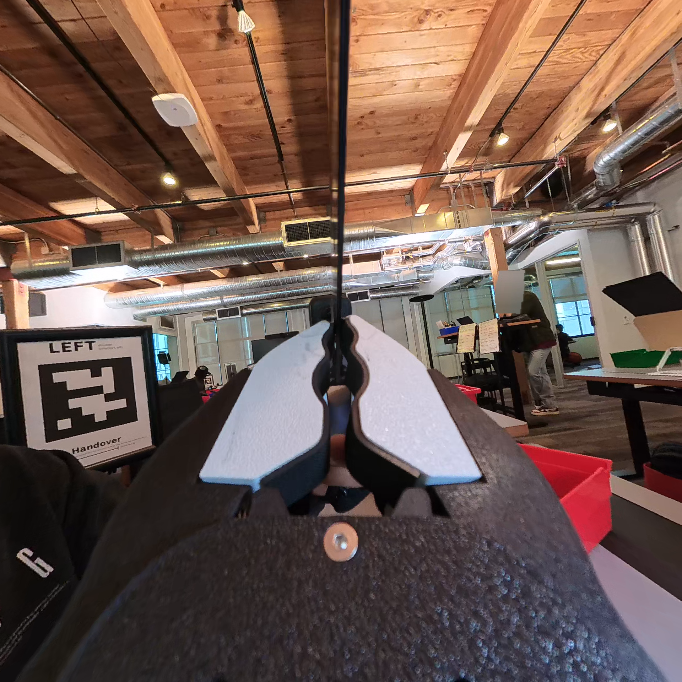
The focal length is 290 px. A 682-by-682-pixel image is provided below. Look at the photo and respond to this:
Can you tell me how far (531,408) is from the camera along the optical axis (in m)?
3.954

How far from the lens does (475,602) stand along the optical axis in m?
0.043

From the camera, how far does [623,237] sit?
431.9cm

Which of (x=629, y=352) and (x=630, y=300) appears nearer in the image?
(x=630, y=300)

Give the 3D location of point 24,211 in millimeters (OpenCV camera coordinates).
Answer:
(-3656, -1492, 3307)

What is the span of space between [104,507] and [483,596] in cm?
42.7

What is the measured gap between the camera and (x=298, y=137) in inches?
119.89

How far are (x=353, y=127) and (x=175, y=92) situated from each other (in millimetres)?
1693

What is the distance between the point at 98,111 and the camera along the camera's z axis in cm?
250.0

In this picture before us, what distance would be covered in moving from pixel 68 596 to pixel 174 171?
406.5cm

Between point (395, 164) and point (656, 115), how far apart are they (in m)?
2.398

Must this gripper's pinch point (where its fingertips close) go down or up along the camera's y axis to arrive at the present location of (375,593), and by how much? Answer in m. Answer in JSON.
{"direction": "down", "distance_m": 0.047}

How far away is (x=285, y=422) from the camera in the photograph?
0.076 metres

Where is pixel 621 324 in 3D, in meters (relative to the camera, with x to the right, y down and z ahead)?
(4.165, -0.250, 4.245)

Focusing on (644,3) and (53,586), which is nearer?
(53,586)

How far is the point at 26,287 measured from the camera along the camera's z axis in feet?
12.916

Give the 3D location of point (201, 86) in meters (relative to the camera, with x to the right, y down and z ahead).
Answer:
(-1.166, -2.131, 2.393)

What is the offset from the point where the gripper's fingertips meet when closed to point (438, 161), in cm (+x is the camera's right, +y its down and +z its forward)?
(114.1, -209.1, 320.2)

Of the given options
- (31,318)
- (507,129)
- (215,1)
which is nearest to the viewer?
(215,1)

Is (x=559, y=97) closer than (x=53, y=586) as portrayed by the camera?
No

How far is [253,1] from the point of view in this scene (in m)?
1.899

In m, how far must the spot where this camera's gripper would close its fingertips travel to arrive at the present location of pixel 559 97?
4.477

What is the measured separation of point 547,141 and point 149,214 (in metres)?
4.873

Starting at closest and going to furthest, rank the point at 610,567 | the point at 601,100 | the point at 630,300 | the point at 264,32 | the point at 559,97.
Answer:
the point at 610,567
the point at 630,300
the point at 264,32
the point at 601,100
the point at 559,97

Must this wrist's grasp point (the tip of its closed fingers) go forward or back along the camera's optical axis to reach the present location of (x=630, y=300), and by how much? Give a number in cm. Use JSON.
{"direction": "forward", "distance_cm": 148.4}

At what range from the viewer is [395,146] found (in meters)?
3.388

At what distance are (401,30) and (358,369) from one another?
3.188 metres
